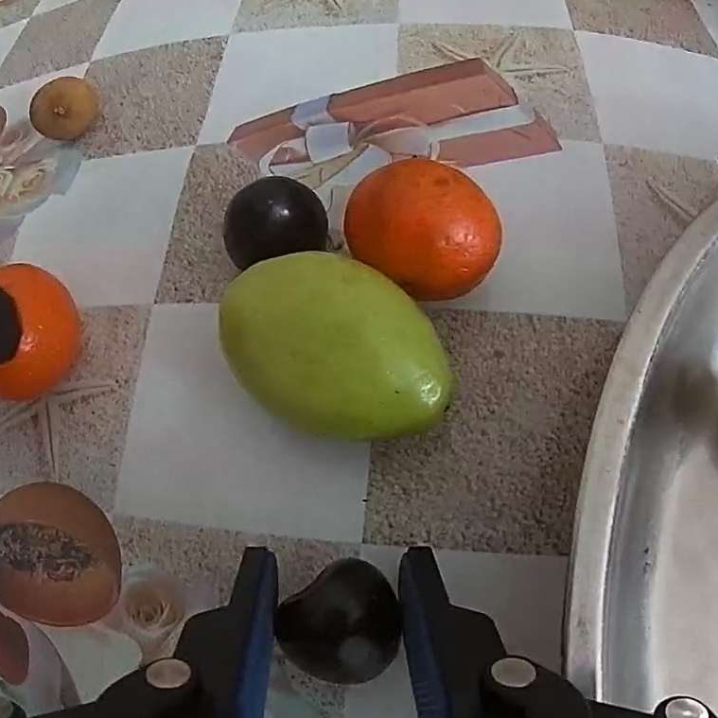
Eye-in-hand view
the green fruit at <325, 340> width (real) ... 3.6 cm
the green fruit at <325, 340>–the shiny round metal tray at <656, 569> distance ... 9.2 cm
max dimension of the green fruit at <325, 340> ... 5.2 cm
